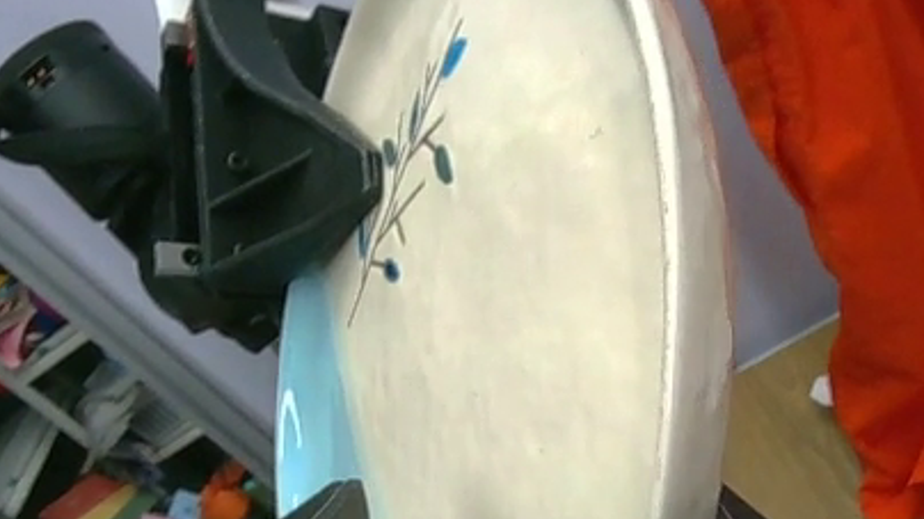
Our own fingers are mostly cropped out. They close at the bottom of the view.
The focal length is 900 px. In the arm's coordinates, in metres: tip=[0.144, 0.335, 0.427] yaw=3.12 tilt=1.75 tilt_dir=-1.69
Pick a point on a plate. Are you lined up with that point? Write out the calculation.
Plate: pixel (504, 357)
Going straight down, the gripper lands at: (537, 514)
Error right in the image ≈ 0.000 m
Error up in the image ≈ 0.028 m
Image right, in the arm's axes = (cos(yaw), sin(yaw)) = (cos(3.12), sin(3.12)) = (-1.000, 0.022)
Image up, in the arm's axes = (-sin(yaw), cos(yaw)) = (-0.022, -1.000)
Move = error right · image right + error up · image up = 0.000 · (-1.000, 0.022) + 0.028 · (-0.022, -1.000) = (-0.001, -0.028) m
Target = tip + move = (0.144, 0.335) + (-0.001, -0.028) = (0.143, 0.307) m
Distance to move = √((-0.001)² + (-0.028)²) = 0.028 m
Lined up (within 0.02 m)? 0.028 ≥ 0.02, so no
